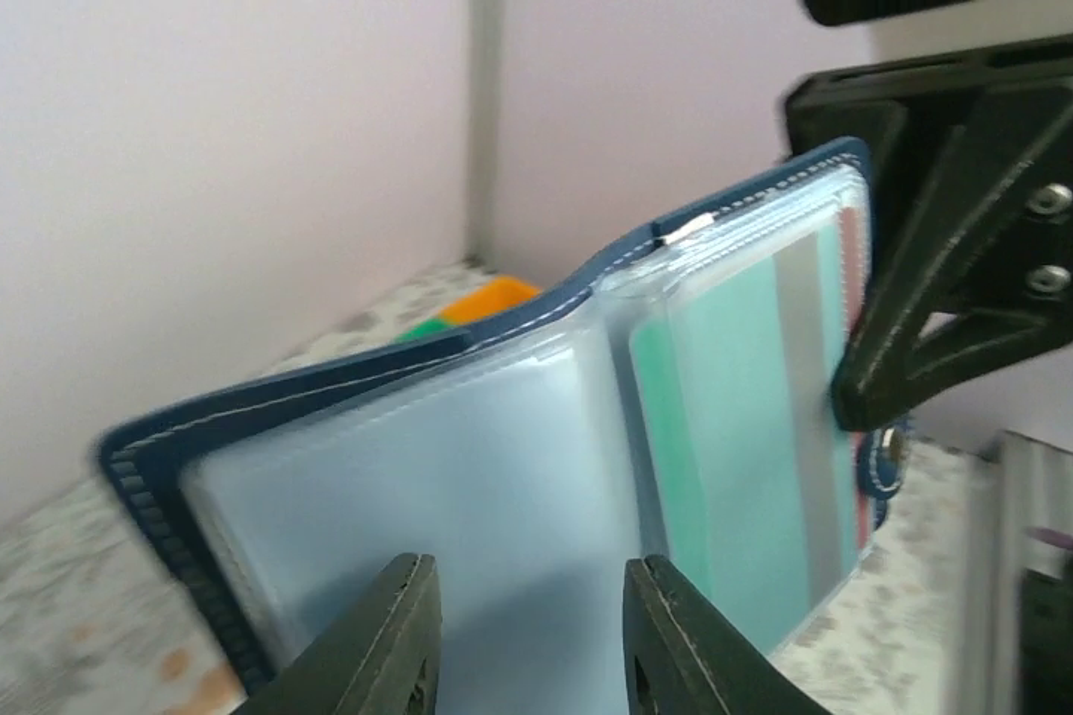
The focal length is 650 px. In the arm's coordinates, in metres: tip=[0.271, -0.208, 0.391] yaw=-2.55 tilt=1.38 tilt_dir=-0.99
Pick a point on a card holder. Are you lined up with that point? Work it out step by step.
Card holder: at (483, 447)
Spot straight below the gripper: (529, 638)
Error right in the image ~ -0.008 m
Error up in the image ~ 0.013 m
Image right, in the arm's axes = (cos(yaw), sin(yaw)) = (cos(-2.55), sin(-2.55)) = (-0.830, -0.558)
Image up, in the arm's axes = (-sin(yaw), cos(yaw)) = (0.558, -0.830)
Move = error right * image right + error up * image up = -0.008 * (-0.830, -0.558) + 0.013 * (0.558, -0.830) = (0.014, -0.006) m
Goal = tip + move = (0.271, -0.208) + (0.014, -0.006) = (0.285, -0.214) m
Length of the move = sqrt(0.014**2 + (-0.006)**2) = 0.015 m
Lined up (within 0.02 m)? 0.015 < 0.02, so yes
